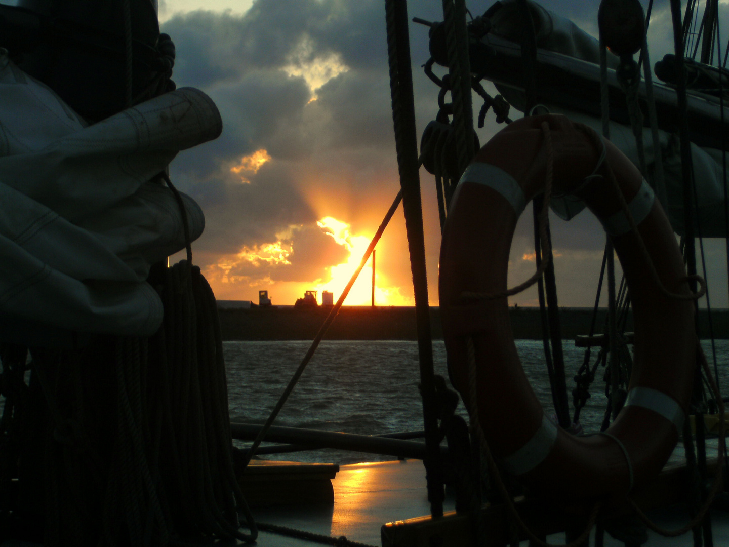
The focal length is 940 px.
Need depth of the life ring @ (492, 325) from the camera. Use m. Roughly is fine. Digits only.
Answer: 1.8
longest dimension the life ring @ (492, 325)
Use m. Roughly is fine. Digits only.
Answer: 0.8
